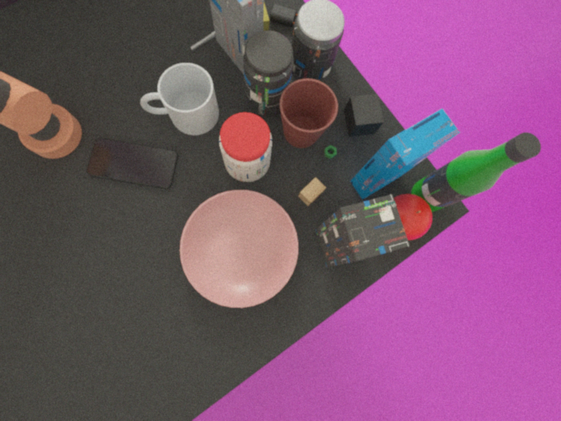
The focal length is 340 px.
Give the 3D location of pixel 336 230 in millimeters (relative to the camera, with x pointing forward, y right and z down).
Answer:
(454, 74, 26)

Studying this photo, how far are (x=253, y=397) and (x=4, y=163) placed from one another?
1020 mm

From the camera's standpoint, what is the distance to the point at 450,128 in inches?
17.18

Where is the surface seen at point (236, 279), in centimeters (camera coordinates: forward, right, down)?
(55.4, -7.1, 11.2)

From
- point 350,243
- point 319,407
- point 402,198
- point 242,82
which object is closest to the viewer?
point 350,243

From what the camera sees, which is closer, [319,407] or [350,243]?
[350,243]

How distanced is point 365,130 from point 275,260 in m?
0.277

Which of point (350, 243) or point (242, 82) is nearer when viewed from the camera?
point (350, 243)

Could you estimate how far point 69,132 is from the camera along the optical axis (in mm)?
555

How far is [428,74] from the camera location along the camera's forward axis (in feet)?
4.906

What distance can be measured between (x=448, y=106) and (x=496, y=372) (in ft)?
3.487

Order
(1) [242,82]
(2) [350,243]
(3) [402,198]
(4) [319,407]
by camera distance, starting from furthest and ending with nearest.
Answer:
(4) [319,407], (1) [242,82], (3) [402,198], (2) [350,243]

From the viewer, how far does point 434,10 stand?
156.5cm

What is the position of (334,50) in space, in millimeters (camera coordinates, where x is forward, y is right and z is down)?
(566, 88, -264)

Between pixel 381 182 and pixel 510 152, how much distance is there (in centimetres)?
16.3

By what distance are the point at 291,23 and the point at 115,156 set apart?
1.319 feet

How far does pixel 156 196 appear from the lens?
0.577 metres

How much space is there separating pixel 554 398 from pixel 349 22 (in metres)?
1.692

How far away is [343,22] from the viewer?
541mm

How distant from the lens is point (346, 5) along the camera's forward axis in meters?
1.539

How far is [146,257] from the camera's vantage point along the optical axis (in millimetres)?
556

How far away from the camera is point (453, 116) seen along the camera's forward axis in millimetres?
1461
